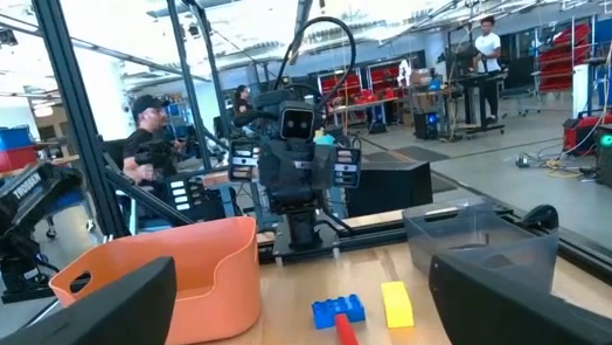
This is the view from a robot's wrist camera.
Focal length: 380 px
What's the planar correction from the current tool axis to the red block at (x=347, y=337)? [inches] right by 2.8 inches, then down by 9.0 inches
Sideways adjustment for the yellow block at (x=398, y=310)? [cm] right by 13.8 centimetres
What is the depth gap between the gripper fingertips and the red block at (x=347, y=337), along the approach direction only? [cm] approx. 24.9 centimetres
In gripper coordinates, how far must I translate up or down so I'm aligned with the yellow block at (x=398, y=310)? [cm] down by 21.8 centimetres
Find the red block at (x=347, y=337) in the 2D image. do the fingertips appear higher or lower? higher
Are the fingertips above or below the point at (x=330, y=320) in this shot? above
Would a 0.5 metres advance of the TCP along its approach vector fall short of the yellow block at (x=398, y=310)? no
